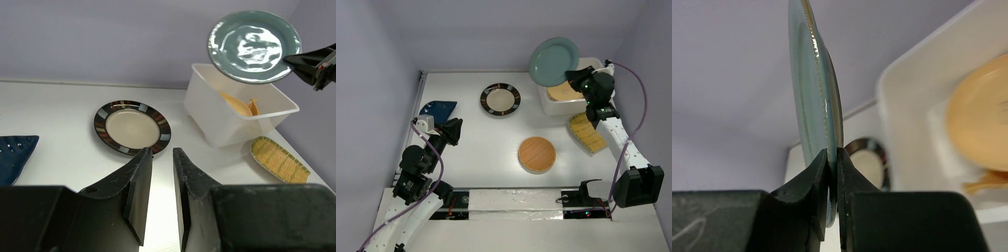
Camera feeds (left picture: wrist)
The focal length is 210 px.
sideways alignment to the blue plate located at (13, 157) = 30.5cm to the left
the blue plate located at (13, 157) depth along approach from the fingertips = 13.0cm
